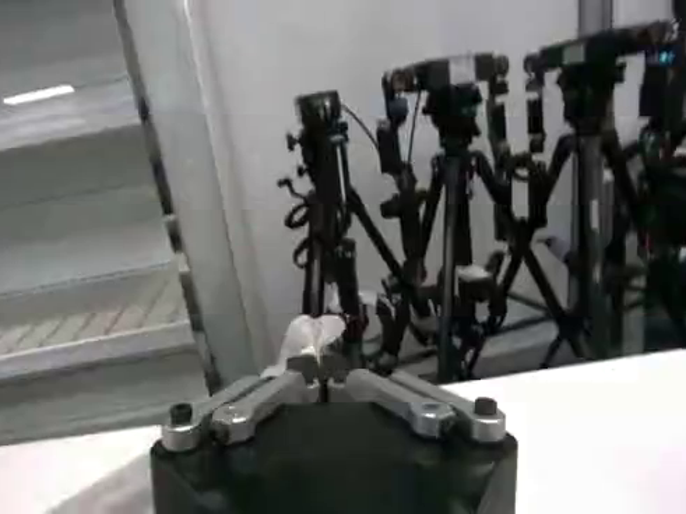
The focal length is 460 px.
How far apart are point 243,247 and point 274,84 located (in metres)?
0.444

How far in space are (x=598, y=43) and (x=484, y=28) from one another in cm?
51.9

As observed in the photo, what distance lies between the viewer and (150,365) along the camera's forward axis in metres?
1.089

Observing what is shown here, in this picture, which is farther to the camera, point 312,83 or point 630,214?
point 312,83

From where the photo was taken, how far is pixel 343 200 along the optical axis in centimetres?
74.8

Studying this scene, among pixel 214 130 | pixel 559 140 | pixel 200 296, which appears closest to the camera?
pixel 200 296

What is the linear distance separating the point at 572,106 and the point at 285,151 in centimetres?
67.8

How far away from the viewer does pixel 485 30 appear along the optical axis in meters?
1.320

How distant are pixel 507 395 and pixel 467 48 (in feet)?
3.903

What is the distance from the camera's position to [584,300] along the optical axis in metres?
0.942

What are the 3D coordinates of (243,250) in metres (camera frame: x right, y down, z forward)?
(-0.278, -0.017, 1.269)

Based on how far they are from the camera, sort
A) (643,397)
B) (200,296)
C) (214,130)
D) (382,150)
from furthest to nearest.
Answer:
(214,130), (382,150), (200,296), (643,397)

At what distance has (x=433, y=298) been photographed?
0.931 metres

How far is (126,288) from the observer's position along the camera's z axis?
1000 millimetres

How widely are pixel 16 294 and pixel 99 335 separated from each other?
462 millimetres

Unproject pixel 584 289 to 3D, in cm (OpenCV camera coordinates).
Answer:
(47.0, 6.5, 93.8)

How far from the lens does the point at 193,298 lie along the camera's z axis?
64.1 cm

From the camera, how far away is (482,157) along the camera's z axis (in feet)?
3.067

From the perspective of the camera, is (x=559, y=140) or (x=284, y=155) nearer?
(x=559, y=140)

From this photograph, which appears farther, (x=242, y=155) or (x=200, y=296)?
(x=242, y=155)

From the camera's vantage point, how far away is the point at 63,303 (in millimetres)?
963

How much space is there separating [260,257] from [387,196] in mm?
396

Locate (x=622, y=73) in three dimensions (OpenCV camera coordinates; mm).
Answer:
(516, -340, 901)
